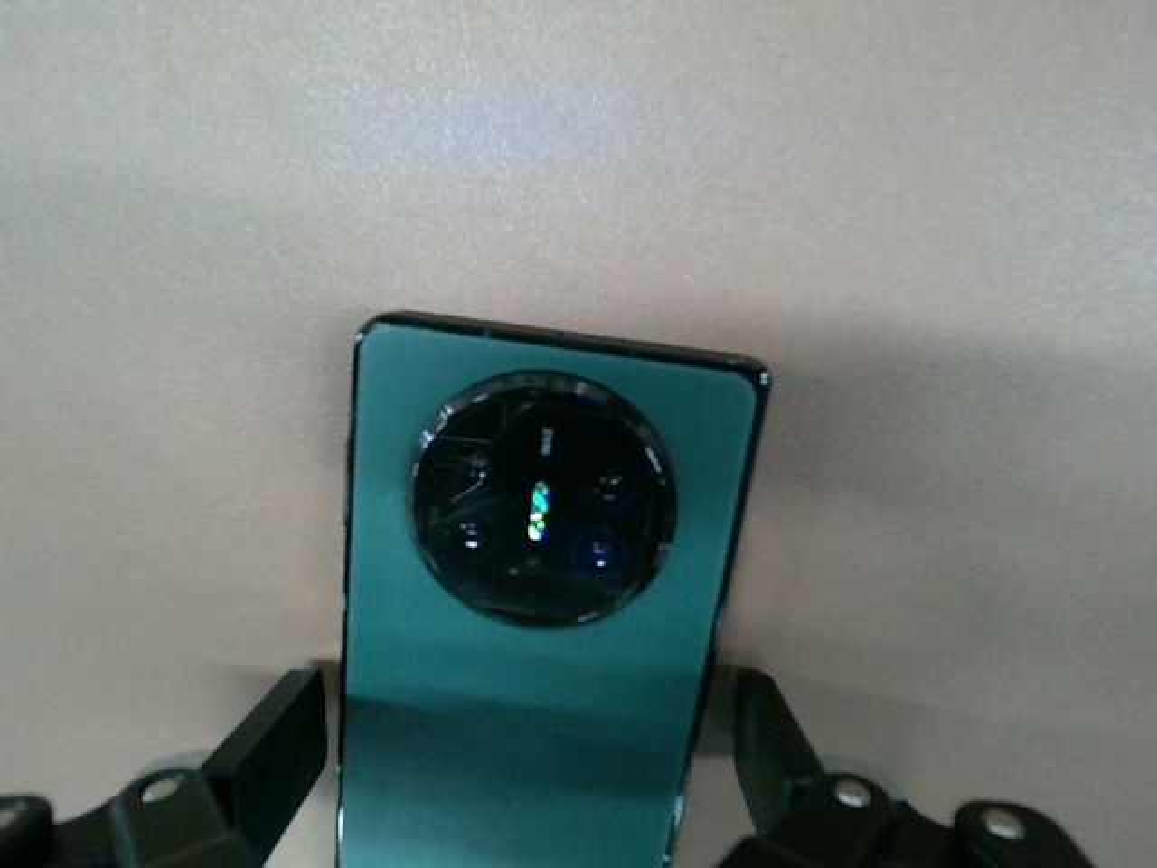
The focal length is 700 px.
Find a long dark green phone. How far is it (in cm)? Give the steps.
Pixel: (548, 480)
Opposite edges: (347, 588), (719, 609)
Size in the image = sqrt((719 - 347)**2 + (609 - 588)**2) = 373 px
Physical size ~ 6.9 cm
Depth = focal length * physical size / size in the image = 700 * 6.9 / 373 = 12.9 cm
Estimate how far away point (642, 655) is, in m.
0.13
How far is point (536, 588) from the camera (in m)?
0.12
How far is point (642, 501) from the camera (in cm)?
12.0
